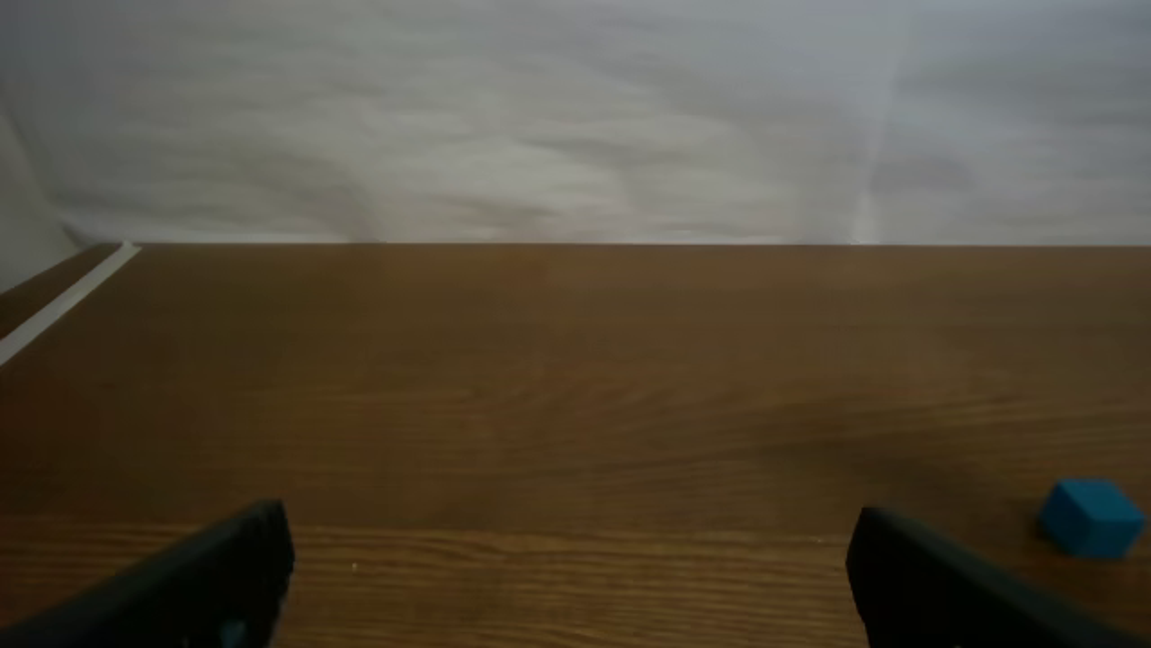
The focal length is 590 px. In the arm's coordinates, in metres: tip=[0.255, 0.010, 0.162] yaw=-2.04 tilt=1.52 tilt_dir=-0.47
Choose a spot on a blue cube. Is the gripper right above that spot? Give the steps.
Blue cube: pixel (1092, 515)
Spot straight below the gripper: below the image
Offset right in the image ≈ 0.243 m
Offset up in the image ≈ 0.147 m
Image right, in the arm's axes = (cos(yaw), sin(yaw)) = (cos(-2.04), sin(-2.04)) = (-0.452, -0.892)
Image up, in the arm's axes = (-sin(yaw), cos(yaw)) = (0.892, -0.452)
Move = offset right × image right + offset up × image up = 0.243 × (-0.452, -0.892) + 0.147 × (0.892, -0.452) = (0.021, -0.283) m
Target = tip + move = (0.255, 0.010) + (0.021, -0.283) = (0.276, -0.273) m
Distance to move = √(0.021² + (-0.283)²) = 0.284 m
Lined up (within 0.02 m)? 0.284 ≥ 0.02, so no
